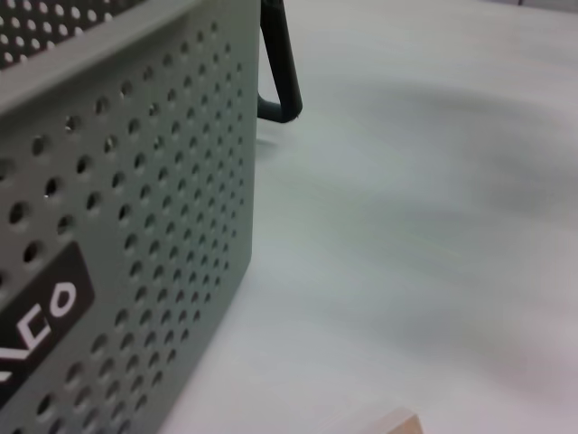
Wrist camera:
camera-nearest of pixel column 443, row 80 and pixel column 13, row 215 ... pixel column 13, row 215
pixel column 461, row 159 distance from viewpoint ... 38.7 cm
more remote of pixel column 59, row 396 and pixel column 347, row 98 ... pixel column 347, row 98
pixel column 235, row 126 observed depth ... 21.2 cm
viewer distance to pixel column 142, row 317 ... 17.0 cm
